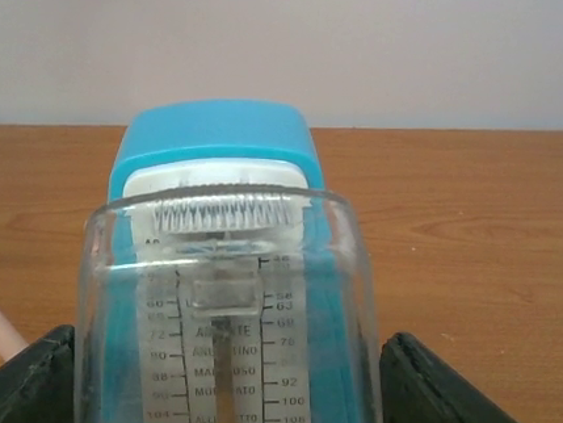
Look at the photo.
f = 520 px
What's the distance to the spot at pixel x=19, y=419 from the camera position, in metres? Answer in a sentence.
The range from the camera to the spot at pixel x=19, y=419 is 0.063 metres.
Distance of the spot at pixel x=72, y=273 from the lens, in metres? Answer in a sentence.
The camera is separated from the spot at pixel x=72, y=273 by 0.360 metres.
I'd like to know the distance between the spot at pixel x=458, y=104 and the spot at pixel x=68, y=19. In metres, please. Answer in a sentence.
Measured point to point, the spot at pixel x=458, y=104 and the spot at pixel x=68, y=19 are 0.431 metres apart.
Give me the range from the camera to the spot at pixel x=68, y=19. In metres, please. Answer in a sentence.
The distance between the lens and the spot at pixel x=68, y=19 is 0.519 metres.
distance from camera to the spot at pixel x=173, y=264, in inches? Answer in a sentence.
The spot at pixel x=173, y=264 appears at a camera distance of 3.2 inches.
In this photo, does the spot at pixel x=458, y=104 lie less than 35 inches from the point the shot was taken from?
Yep.
